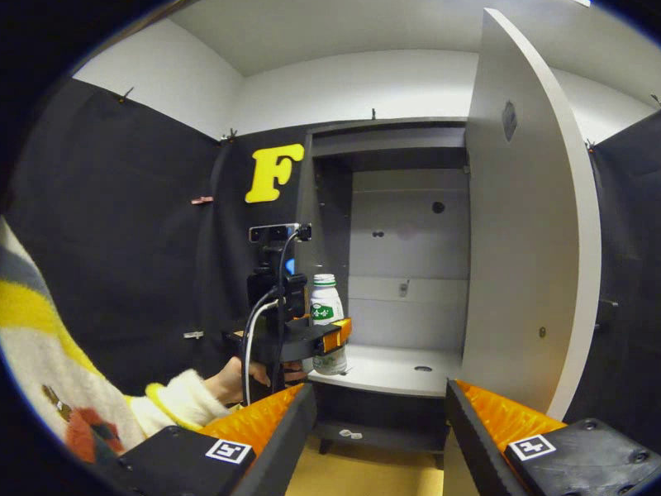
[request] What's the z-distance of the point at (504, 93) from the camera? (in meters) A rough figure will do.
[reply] 0.17 meters from the camera.
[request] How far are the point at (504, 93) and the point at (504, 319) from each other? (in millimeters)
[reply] I get 248 millimeters.
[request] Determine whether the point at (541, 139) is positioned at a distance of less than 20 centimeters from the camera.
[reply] Yes
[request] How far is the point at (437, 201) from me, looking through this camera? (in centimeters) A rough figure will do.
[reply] Maybe 65 centimeters.
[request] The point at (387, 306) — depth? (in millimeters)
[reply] Looks like 654 millimeters.
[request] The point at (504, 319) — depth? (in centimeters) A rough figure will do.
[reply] The point at (504, 319) sits about 20 centimeters away.
